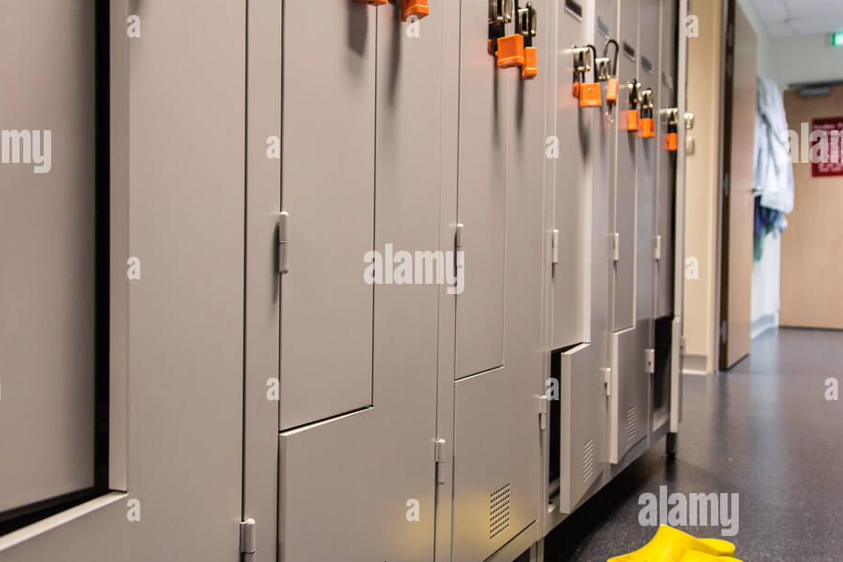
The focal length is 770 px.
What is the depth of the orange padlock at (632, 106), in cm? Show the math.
Endpoints: (635, 78), (632, 133)
Actual span ≈ 18.0 cm
Span in pixels = √((635 - 632)² + (133 - 78)²) = 55 px
Distance = focal length · actual span / span in pixels = 770 · 18.0 / 55 = 252.0 cm
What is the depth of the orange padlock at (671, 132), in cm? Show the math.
Endpoints: (673, 108), (671, 151)
Actual span ≈ 17.5 cm
Span in pixels = √((673 - 671)² + (151 - 108)²) = 43 px
Distance = focal length · actual span / span in pixels = 770 · 17.5 / 43 = 313.4 cm
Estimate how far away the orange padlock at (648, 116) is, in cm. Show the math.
Endpoints: (646, 88), (648, 138)
Actual span ≈ 17.5 cm
Span in pixels = √((648 - 646)² + (138 - 88)²) = 50 px
Distance = focal length · actual span / span in pixels = 770 · 17.5 / 50 = 269.5 cm
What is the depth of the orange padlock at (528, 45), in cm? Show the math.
Endpoints: (527, 3), (529, 79)
Actual span ≈ 16.5 cm
Span in pixels = √((529 - 527)² + (79 - 3)²) = 76 px
Distance = focal length · actual span / span in pixels = 770 · 16.5 / 76 = 167.2 cm
